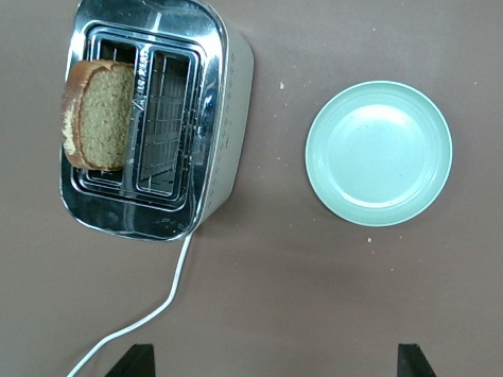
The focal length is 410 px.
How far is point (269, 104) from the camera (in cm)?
57.1
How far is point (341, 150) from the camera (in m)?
0.573
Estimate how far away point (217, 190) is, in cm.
47.3
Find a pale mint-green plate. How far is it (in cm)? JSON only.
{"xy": [379, 152], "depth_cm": 57.2}
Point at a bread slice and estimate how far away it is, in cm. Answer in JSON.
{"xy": [99, 88], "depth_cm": 37.0}
